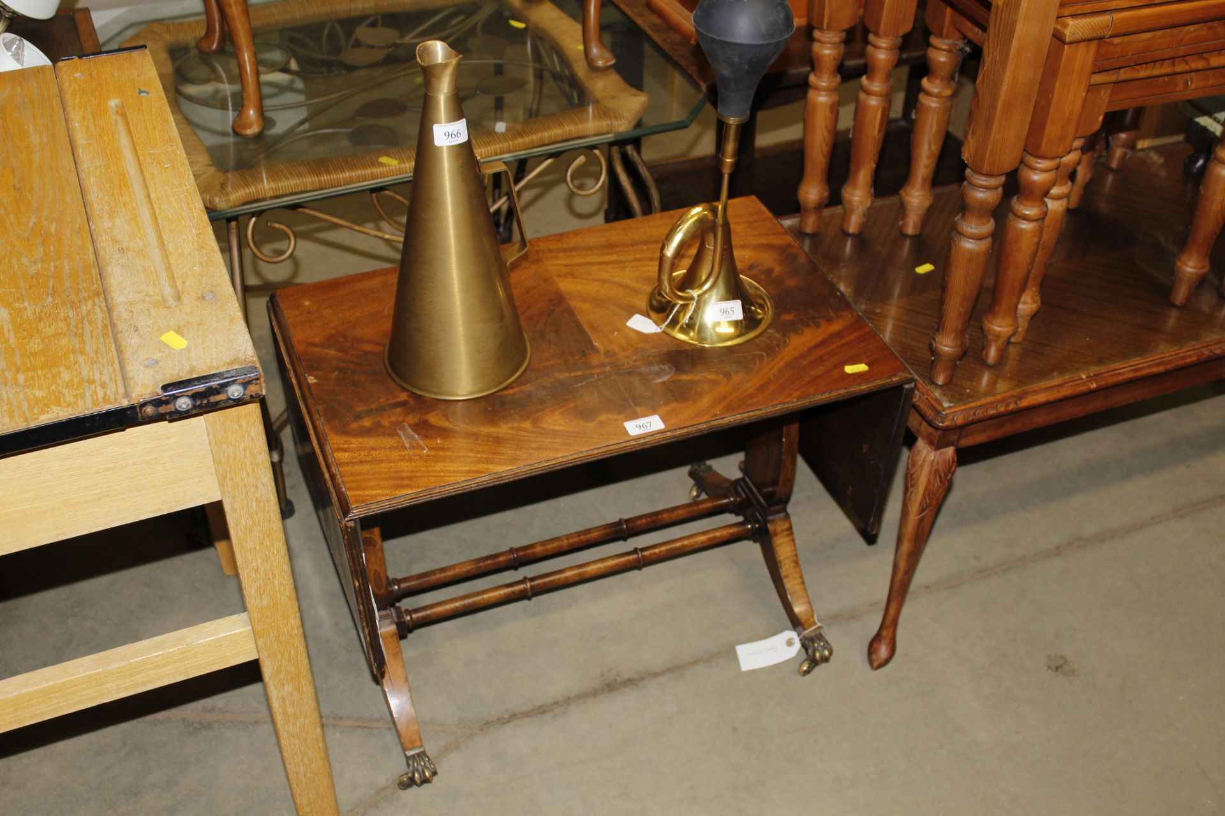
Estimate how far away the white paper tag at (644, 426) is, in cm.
151.5
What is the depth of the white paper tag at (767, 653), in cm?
205.7
